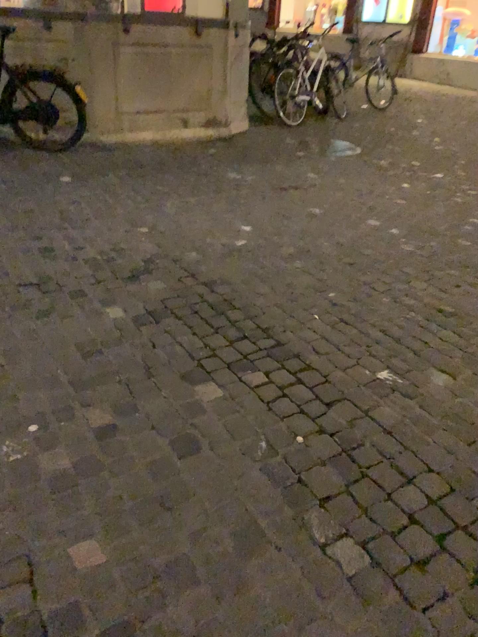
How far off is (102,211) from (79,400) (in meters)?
1.96

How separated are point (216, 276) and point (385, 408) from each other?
120cm

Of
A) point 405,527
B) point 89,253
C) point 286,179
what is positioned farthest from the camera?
point 286,179

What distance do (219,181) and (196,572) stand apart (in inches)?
135

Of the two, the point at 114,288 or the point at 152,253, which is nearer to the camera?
the point at 114,288

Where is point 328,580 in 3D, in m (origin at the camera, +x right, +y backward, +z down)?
(0.23, -1.31, 0.67)

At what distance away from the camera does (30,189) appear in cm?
376

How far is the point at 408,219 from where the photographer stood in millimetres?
3807

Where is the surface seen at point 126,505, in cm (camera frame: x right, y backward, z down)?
(-31, -145, 53)

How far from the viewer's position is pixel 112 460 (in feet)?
5.23

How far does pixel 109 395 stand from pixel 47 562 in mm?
640

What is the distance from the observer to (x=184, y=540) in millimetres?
1375

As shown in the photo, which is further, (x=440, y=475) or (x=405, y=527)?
(x=440, y=475)

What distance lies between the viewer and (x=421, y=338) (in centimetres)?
235

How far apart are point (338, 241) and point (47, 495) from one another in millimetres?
2387

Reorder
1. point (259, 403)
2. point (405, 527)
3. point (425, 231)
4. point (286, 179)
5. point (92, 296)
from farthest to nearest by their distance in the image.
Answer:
point (286, 179) → point (425, 231) → point (92, 296) → point (259, 403) → point (405, 527)

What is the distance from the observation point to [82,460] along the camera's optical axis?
1584 millimetres

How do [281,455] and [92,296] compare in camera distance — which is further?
[92,296]

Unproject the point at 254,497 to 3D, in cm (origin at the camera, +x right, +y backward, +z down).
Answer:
(5, -151, 53)

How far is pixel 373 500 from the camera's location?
1.54 meters

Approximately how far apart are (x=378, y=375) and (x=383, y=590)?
908 mm

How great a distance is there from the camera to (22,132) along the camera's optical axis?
4.41 m

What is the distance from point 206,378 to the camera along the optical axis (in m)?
1.98
